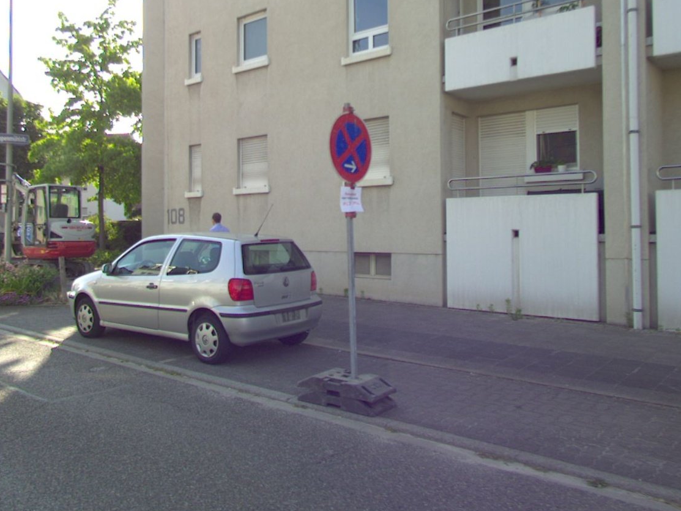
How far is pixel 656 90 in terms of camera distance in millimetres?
9420

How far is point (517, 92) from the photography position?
10.7 metres

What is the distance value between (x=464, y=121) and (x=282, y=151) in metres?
3.80

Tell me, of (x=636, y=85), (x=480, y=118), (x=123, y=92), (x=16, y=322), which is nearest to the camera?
(x=636, y=85)

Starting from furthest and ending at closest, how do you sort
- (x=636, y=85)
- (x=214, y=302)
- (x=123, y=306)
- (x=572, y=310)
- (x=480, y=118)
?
(x=480, y=118) > (x=572, y=310) > (x=636, y=85) > (x=123, y=306) > (x=214, y=302)

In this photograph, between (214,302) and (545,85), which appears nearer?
(214,302)

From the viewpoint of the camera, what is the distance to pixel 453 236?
10.6 m

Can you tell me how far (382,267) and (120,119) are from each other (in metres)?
14.4

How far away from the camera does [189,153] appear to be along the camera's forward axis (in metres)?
14.8

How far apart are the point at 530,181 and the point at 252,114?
19.8 ft

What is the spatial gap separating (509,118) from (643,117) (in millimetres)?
2708

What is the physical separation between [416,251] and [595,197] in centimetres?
298

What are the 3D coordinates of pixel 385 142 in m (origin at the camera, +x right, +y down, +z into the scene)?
(0.82, -2.08, 11.50)

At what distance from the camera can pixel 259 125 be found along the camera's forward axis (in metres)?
13.3

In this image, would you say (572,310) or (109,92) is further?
(109,92)

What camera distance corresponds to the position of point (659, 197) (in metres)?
8.81

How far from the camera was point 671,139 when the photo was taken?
9823 millimetres

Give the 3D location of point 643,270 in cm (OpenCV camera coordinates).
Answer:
(415, 19, 894)

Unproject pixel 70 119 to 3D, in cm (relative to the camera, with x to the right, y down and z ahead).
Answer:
(-1006, -490, 2158)

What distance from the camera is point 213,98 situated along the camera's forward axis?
46.4 feet

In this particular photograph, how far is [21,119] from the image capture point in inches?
1347

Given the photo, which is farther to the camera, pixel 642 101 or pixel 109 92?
pixel 109 92

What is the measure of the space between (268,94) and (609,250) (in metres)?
7.43
